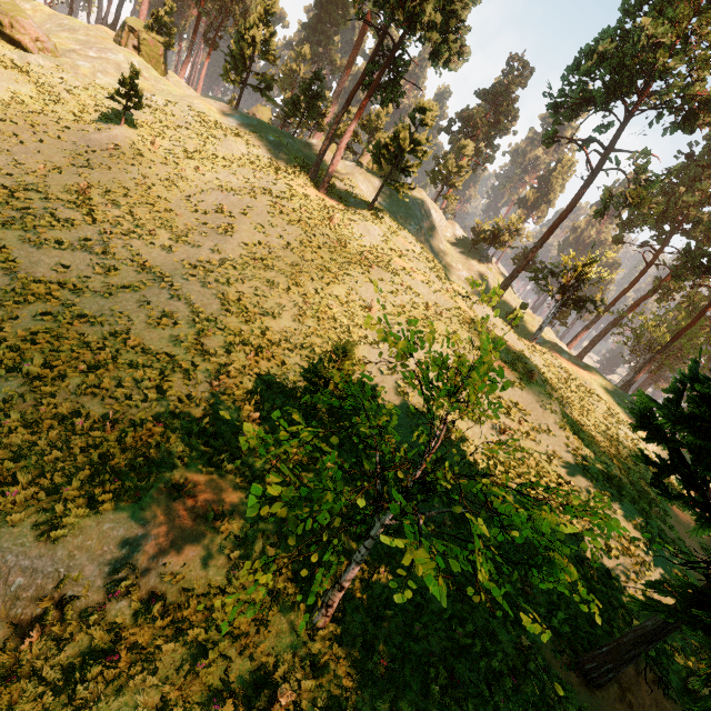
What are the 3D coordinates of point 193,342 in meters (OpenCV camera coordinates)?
(-5.93, -0.47, 13.03)

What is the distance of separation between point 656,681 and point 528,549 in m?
4.17

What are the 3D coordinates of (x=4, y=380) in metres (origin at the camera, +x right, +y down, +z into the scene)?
(-9.63, 0.69, 9.77)

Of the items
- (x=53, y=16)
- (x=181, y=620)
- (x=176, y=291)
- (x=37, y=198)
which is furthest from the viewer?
(x=53, y=16)

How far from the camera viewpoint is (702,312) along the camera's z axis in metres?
32.1

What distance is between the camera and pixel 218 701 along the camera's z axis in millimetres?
6328

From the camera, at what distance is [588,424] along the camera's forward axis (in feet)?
86.4

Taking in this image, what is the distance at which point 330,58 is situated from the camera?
229 ft

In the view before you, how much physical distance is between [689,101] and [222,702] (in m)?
41.7

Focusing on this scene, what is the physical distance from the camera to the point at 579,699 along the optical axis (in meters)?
8.37

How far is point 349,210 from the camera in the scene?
2717cm

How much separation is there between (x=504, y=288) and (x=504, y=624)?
31.6m

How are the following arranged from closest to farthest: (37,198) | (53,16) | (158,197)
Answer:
(37,198) → (158,197) → (53,16)

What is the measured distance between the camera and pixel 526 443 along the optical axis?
50.8 feet

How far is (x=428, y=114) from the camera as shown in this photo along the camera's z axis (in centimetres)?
2570

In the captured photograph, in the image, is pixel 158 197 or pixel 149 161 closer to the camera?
pixel 158 197

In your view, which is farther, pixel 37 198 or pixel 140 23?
pixel 140 23

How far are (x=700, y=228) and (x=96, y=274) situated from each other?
55328 mm

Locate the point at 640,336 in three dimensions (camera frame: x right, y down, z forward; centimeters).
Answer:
(4233, -289, 5281)

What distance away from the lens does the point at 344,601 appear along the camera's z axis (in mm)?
8516

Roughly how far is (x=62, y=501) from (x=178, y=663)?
13.3ft

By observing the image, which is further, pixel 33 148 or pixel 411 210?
pixel 411 210

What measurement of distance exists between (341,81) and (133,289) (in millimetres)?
66007
